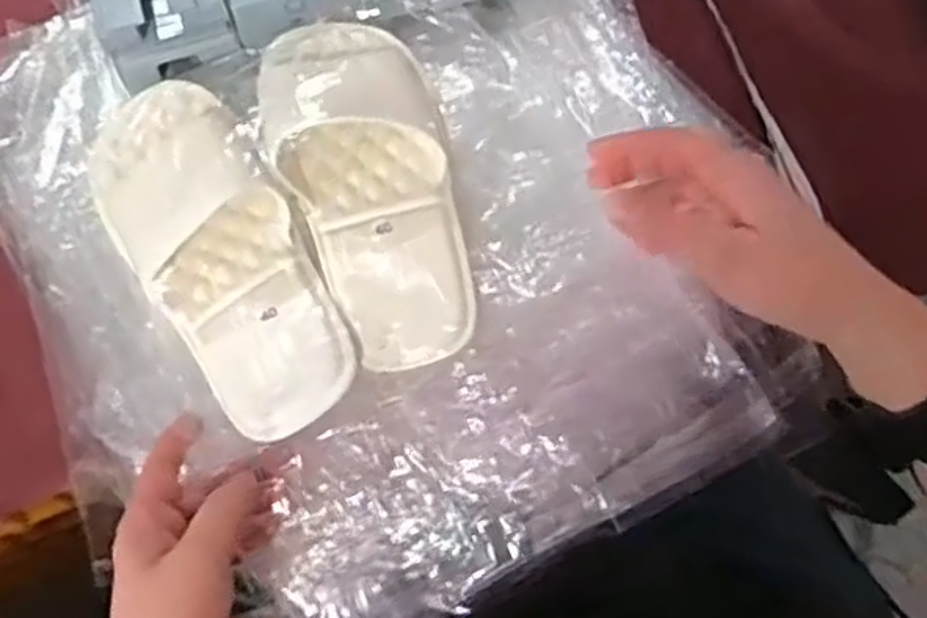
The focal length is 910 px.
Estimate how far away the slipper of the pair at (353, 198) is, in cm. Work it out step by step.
Endpoints: (318, 23), (432, 364)
True size: about 21.0 cm
Apparent size = sqrt((432 - 318)^2 + (364 - 23)^2) = 360 px
Depth = focal length * true size / apparent size = 910 * 21.0 / 360 = 53.1 cm
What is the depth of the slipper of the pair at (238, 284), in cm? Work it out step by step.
Endpoints: (122, 102), (321, 417)
True size: about 21.5 cm
Apparent size = sqrt((321 - 122)^2 + (417 - 102)^2) = 373 px
Depth = focal length * true size / apparent size = 910 * 21.5 / 373 = 52.5 cm
